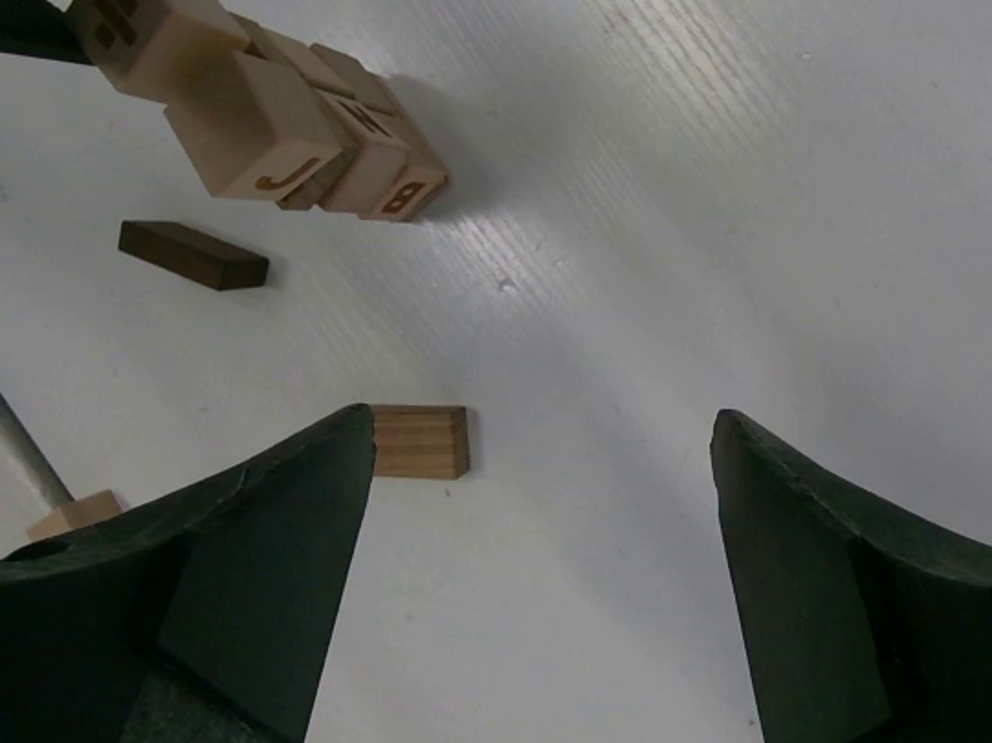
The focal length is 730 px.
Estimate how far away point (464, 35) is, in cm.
29.8
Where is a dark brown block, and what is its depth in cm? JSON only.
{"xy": [175, 246], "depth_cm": 32.0}
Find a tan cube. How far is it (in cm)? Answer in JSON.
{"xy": [151, 33], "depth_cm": 19.1}
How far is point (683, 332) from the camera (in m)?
0.29
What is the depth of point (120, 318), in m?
0.37
